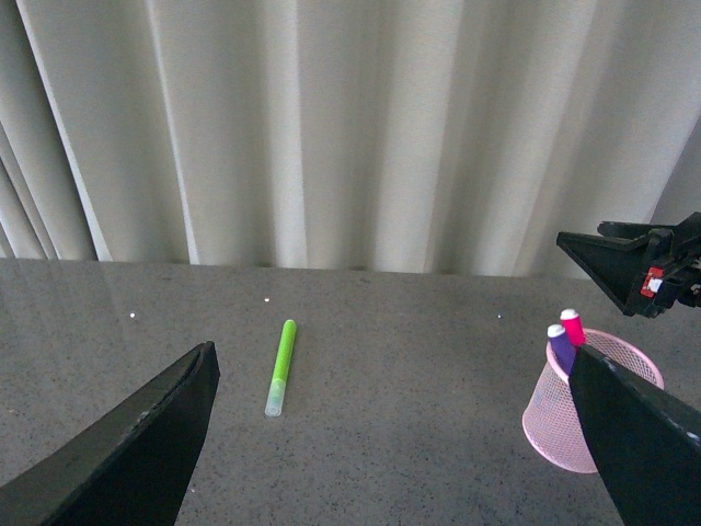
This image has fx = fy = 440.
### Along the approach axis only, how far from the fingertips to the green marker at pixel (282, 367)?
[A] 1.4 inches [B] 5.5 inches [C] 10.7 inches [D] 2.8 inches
[C] 10.7 inches

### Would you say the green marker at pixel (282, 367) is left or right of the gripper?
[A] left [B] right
[A] left

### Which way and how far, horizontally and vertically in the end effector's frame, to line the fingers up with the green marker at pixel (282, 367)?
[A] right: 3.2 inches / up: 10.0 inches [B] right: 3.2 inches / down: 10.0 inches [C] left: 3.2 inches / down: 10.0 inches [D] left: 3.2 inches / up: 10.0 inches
[C] left: 3.2 inches / down: 10.0 inches

